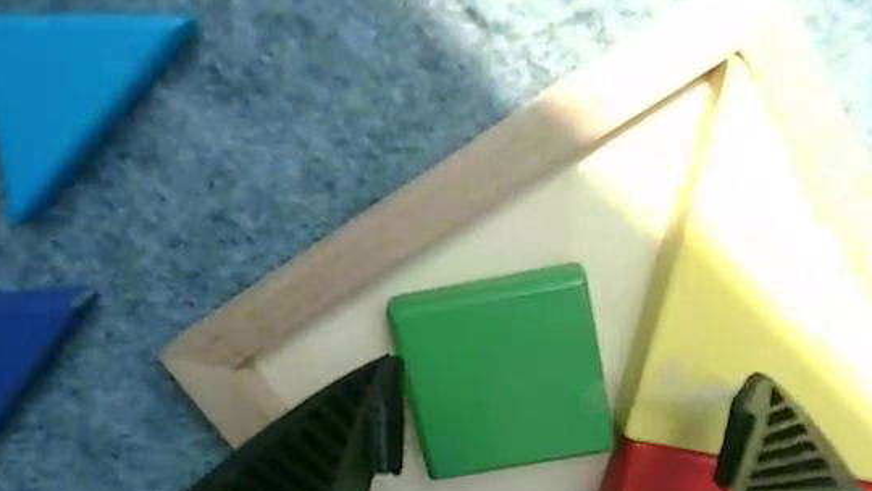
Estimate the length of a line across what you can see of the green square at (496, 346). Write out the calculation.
Physical size ≈ 3.6 cm
Endpoints: (484, 280), (518, 466)
Size in pixels = √((518 - 484)² + (466 - 280)²) = 189 px
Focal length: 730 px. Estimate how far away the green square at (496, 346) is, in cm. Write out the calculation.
Depth = focal length · physical size / size in pixels = 730 · 3.6 / 189 = 13.9 cm
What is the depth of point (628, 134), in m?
0.12
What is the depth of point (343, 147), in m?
0.13
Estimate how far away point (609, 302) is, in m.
0.13
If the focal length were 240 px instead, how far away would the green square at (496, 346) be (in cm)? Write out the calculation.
Depth = focal length · physical size / size in pixels = 240 · 3.6 / 189 = 4.6 cm
